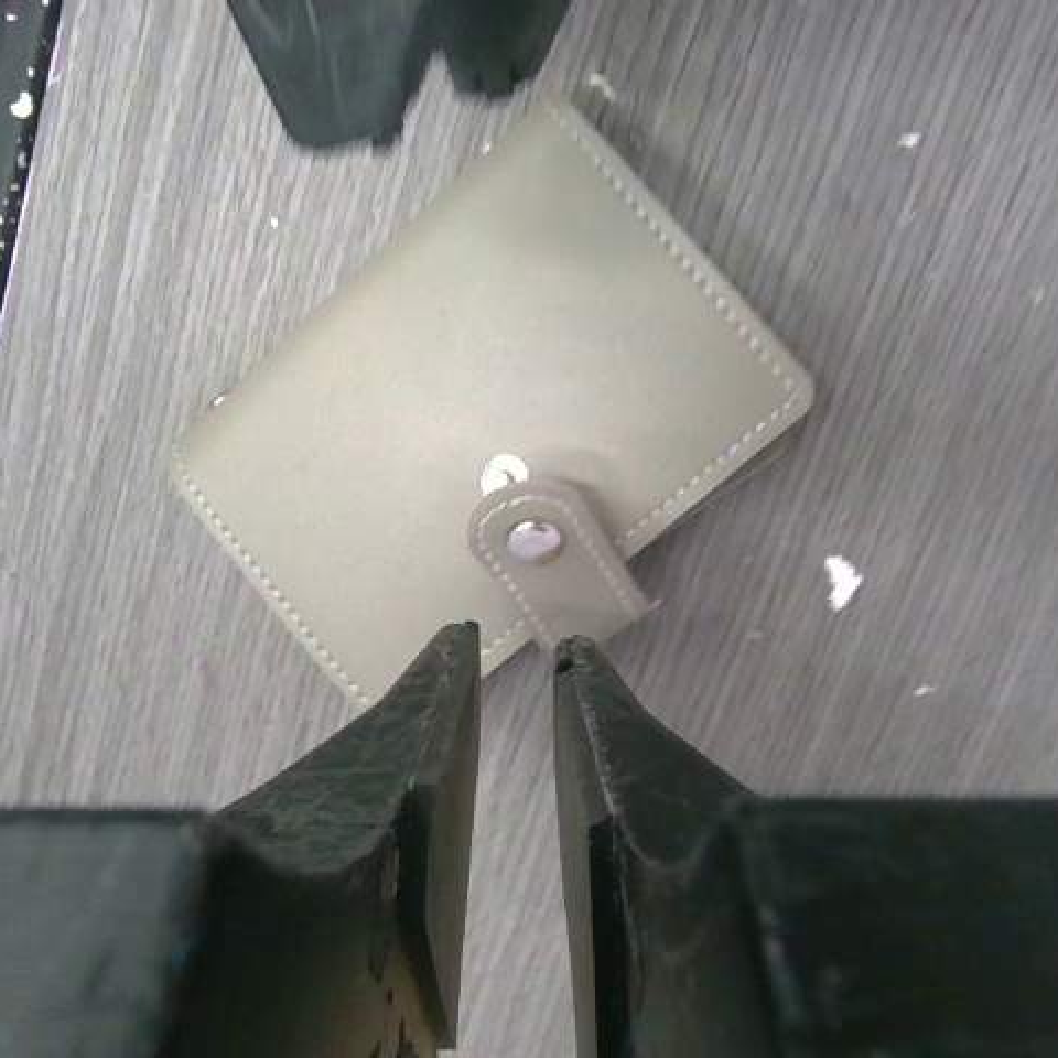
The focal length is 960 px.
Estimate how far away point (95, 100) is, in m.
0.200
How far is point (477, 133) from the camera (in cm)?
18.7
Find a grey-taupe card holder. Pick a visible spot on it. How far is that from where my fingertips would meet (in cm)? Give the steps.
Where the fingertips would meet: pixel (511, 657), depth ≈ 14.9 cm
Grey-taupe card holder: pixel (490, 452), depth ≈ 17.4 cm
Forward = object depth − fingertip depth = 17.4 − 14.9 = 2.5 cm
Right of the fingertips ≈ -0.4 cm
Down from the fingertips ≈ -3.4 cm
Straight-line distance = √(forward² + right² + down²) = √(2.5² + (-0.4)² + (-3.4)²) = 4.2 cm
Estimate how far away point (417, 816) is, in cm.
8.1
